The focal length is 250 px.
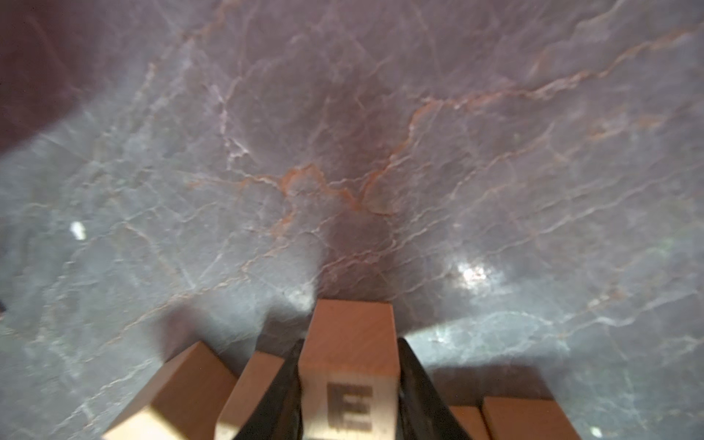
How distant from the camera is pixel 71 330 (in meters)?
0.119

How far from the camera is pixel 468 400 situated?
0.108m

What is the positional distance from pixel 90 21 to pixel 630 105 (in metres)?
0.165

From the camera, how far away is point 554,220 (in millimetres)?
82

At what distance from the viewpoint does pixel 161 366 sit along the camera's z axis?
0.116 meters

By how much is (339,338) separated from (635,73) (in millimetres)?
113

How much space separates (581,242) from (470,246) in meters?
0.036

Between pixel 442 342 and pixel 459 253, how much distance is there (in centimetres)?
3.8

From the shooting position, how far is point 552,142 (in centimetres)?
7.5

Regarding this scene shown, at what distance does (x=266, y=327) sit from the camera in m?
0.107

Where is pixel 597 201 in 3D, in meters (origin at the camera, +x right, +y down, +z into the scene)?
(0.080, -0.004, 0.079)

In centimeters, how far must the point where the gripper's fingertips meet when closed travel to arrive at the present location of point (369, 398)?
2.1

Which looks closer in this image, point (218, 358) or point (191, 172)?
point (191, 172)

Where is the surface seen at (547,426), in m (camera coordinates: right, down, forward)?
(0.076, 0.075, 0.094)

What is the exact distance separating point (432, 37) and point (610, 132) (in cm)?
5.9

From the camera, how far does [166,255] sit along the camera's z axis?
3.98 inches

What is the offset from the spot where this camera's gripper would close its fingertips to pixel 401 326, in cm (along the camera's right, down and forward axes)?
(2.1, -0.8, 0.5)

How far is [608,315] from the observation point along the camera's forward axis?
0.295 feet

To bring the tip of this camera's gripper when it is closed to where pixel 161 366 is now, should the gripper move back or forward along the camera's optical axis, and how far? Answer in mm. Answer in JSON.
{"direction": "forward", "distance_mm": 21}

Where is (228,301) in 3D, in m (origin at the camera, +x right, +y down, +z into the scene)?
(-0.051, 0.034, 0.105)

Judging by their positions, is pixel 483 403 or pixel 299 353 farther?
pixel 483 403

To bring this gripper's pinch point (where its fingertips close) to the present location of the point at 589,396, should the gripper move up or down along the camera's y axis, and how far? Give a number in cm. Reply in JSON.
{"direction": "down", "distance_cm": 1.9}

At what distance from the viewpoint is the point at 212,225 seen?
0.312ft

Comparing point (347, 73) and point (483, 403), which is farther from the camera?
point (483, 403)

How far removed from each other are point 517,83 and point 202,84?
97 mm
